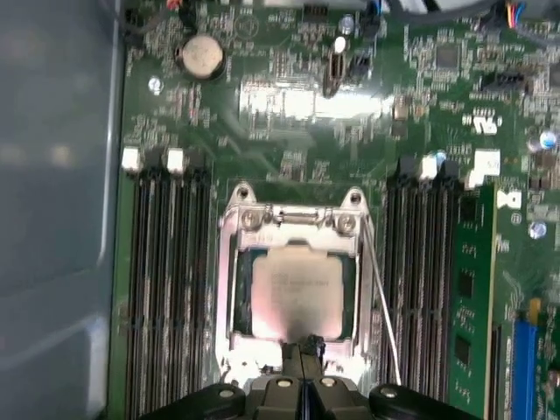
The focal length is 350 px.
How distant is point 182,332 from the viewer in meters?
0.171

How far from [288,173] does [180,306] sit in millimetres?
85

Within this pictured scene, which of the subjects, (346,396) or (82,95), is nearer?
(346,396)

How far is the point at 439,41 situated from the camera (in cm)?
17.5

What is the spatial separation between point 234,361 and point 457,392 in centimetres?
10.6

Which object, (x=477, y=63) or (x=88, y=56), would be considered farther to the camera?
(x=477, y=63)

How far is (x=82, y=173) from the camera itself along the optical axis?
147 mm

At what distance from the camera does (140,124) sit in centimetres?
17.4

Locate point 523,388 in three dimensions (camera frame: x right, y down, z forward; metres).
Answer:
(0.119, 0.084, 0.166)

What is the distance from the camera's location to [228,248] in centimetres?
17.1

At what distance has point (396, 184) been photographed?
165 millimetres

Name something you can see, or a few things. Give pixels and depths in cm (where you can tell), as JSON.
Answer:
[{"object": "thin wire lever", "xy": [387, 323]}, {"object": "cpu", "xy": [297, 295], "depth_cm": 16.5}]

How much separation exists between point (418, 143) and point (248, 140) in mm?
86

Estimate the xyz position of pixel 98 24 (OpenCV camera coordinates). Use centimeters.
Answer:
(-8.0, -8.5, 15.3)

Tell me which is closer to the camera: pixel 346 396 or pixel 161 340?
pixel 346 396

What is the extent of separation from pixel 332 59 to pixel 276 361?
14.4 centimetres

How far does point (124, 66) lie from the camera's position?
0.174m

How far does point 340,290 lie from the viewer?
165 millimetres
